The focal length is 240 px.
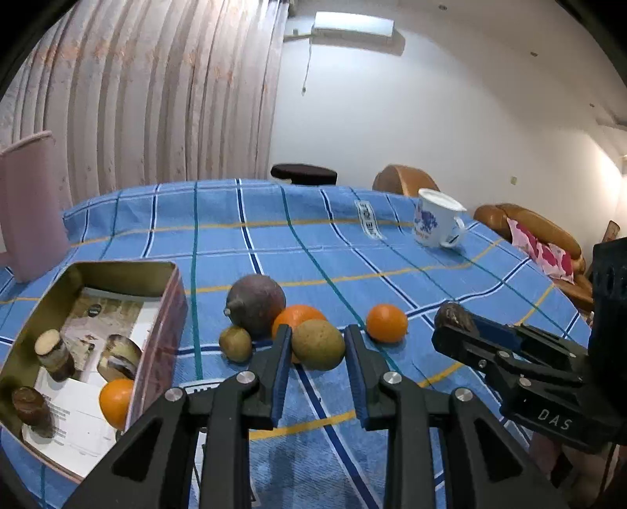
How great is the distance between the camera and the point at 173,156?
3.575 feet

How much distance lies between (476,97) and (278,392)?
3115 millimetres

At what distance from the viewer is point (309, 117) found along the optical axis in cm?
220.0

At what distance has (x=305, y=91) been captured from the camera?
2039mm

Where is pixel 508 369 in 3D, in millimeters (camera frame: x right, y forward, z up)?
(100, 87, -51)

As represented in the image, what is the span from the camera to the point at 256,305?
178mm

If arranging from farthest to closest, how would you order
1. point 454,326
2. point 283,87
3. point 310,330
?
point 283,87
point 454,326
point 310,330

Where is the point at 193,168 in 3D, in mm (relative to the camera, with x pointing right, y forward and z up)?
(-776, 1297, 643)

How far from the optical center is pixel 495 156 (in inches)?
78.77

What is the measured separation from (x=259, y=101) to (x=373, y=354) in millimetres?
2426

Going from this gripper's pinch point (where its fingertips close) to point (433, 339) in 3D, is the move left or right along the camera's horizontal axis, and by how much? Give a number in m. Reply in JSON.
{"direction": "right", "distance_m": 0.075}

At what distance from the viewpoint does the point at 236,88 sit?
1.447 metres

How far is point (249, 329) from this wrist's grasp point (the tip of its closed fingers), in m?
0.073

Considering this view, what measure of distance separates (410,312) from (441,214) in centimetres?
24.5

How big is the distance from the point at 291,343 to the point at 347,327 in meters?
0.029

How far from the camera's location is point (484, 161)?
206.8cm

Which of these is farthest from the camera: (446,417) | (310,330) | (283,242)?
(283,242)

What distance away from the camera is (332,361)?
0.349 ft

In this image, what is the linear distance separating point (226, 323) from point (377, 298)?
0.542ft

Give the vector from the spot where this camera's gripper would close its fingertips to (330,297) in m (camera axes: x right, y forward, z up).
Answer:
(0.016, 0.130, 0.005)

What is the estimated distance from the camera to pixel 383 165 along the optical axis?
2.354 m

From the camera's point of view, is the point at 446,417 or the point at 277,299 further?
the point at 277,299

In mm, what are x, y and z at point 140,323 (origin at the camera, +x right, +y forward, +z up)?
(-164, 178, -50)

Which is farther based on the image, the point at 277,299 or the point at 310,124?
the point at 310,124

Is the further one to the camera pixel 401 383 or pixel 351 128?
pixel 351 128

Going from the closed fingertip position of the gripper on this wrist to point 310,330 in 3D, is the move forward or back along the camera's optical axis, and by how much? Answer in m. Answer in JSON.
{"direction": "back", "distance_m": 0.020}

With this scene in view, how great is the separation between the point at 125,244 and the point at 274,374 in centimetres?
34.8
